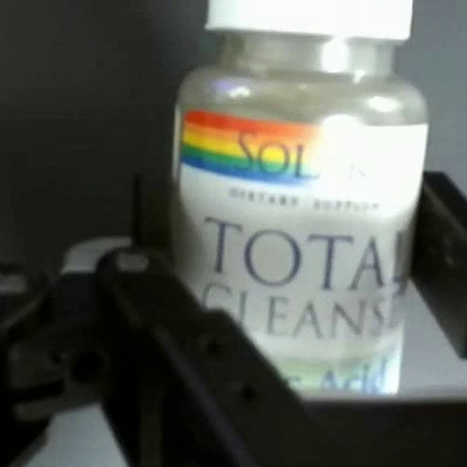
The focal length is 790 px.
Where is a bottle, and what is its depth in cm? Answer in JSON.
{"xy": [309, 216], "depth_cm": 13.9}
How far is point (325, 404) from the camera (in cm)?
9.6
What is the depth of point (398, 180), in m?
0.14
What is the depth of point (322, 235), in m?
0.14
